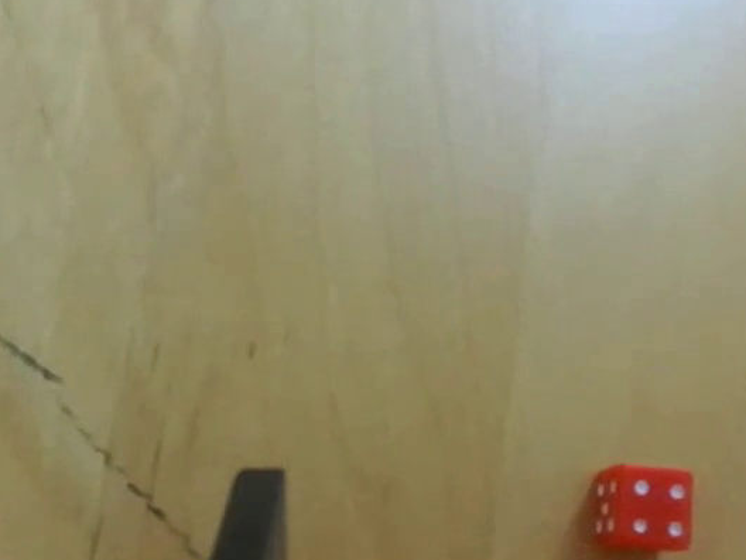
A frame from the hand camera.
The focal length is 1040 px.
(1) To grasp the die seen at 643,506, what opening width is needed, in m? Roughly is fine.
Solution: Around 0.02 m
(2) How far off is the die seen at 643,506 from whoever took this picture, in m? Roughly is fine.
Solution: Around 0.20 m
